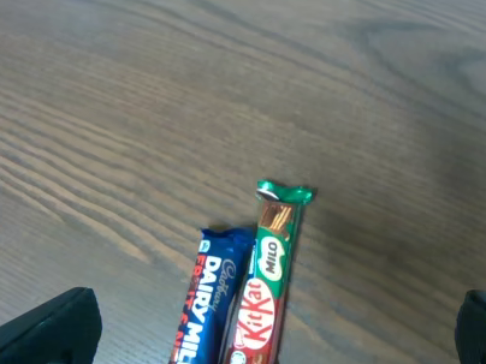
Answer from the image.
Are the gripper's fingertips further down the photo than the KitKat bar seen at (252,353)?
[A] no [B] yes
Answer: [A]
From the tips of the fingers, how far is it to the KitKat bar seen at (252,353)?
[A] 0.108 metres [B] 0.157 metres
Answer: [B]
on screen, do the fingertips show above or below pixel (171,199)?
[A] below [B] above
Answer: [A]
